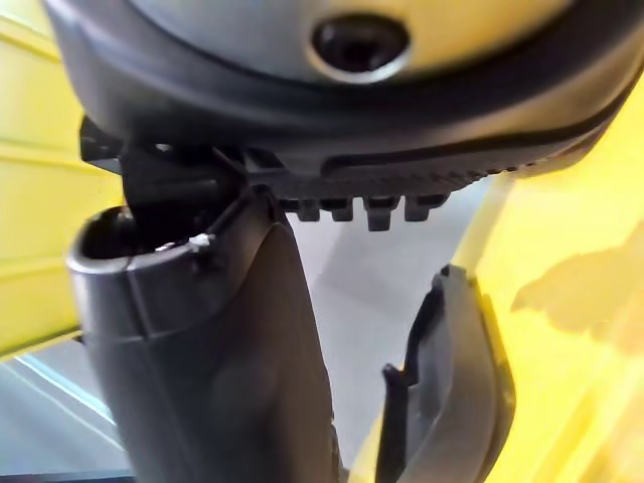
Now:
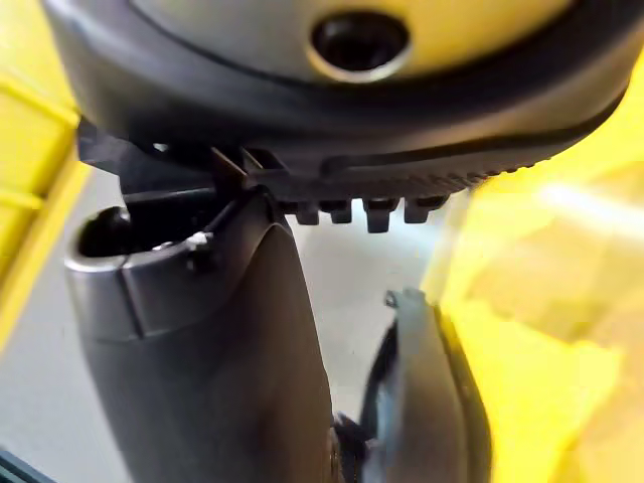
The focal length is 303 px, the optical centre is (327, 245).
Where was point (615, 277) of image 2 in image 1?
[556, 283]
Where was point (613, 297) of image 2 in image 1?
[551, 294]
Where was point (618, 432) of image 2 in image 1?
[533, 356]
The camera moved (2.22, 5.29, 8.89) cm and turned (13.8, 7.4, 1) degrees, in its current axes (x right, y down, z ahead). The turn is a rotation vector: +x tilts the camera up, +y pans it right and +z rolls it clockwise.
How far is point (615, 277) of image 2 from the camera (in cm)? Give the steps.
In image 1: (556, 283)
Lens distortion: small
With the camera's turn undone = (556, 283) rotated by (-13.8, -7.4, -1) degrees = (512, 351)
Shift in x = 512 - 615 = -103 px
Pixels from centre = 512 - 327 = 185 px
Depth = (focal length * move right - pixels from centre * move ahead) / shift = (303 * 2.22 - 185 * 8.89) / (-103) = (672.66 - 1644.65) / (-103) = -971.99 / (-103) = 9.4 cm
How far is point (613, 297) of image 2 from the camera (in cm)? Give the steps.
In image 1: (551, 294)
Lens distortion: small
With the camera's turn undone = (551, 294) rotated by (-13.8, -7.4, -1) degrees = (509, 362)
Shift in x = 509 - 613 = -104 px
Pixels from centre = 509 - 327 = 182 px
Depth = (focal length * move right - pixels from centre * move ahead) / shift = (303 * 2.22 - 182 * 8.89) / (-104) = (672.66 - 1617.98) / (-104) = -945.32 / (-104) = 9.1 cm
